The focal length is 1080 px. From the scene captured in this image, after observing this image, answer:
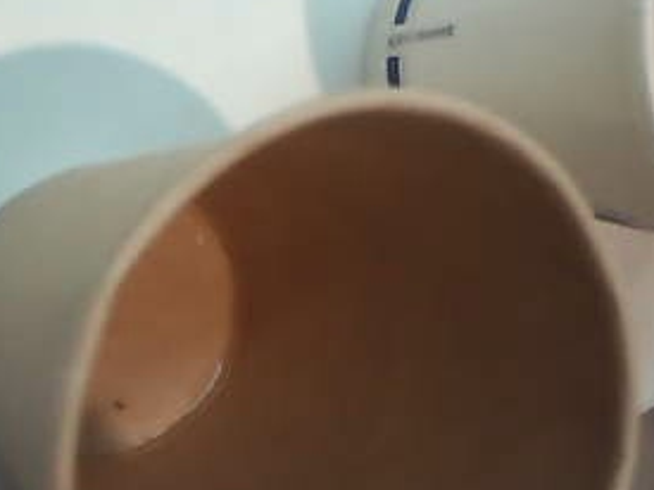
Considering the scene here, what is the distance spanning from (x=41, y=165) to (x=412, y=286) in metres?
0.071

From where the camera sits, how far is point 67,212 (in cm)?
14.5

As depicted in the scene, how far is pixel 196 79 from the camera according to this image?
20.4cm

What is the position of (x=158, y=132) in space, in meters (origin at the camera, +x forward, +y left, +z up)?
(0.201, 0.032, 0.021)

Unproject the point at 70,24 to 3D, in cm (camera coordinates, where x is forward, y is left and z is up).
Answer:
(19.0, 4.6, 3.9)

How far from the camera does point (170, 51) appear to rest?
0.200m

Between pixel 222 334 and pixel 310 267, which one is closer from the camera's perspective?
pixel 310 267

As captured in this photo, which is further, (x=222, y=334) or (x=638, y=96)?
(x=222, y=334)

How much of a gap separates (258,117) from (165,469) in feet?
0.227

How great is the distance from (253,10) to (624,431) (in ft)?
0.362

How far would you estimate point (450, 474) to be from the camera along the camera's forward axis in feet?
0.517

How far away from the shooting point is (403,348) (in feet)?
0.563

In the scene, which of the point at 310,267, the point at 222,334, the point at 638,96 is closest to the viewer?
the point at 638,96

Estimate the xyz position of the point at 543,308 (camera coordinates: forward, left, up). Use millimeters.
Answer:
(149, -29, -8)

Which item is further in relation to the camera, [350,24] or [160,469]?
[350,24]

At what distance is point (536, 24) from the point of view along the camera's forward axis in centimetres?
17.0

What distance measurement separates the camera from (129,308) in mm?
200

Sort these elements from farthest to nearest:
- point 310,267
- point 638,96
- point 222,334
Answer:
point 222,334 > point 310,267 > point 638,96

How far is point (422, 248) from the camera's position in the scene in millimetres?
162

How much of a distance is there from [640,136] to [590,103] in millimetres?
10

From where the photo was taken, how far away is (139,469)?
0.195 m

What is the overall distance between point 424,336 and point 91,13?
8.4cm

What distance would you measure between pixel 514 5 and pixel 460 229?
0.044 m
